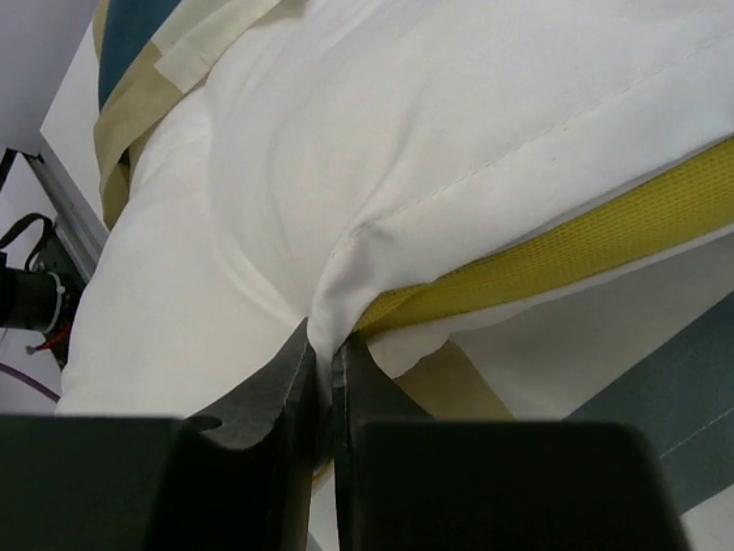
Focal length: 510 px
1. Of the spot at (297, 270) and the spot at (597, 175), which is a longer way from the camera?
the spot at (297, 270)
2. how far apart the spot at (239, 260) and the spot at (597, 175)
about 11.7 centimetres
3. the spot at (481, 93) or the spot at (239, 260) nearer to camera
the spot at (481, 93)
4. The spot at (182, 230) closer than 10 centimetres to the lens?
nope
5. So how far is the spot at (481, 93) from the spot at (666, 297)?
about 17.4 centimetres
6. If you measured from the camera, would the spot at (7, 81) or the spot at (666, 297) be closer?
the spot at (666, 297)
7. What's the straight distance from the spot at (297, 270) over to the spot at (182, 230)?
about 8.2 centimetres
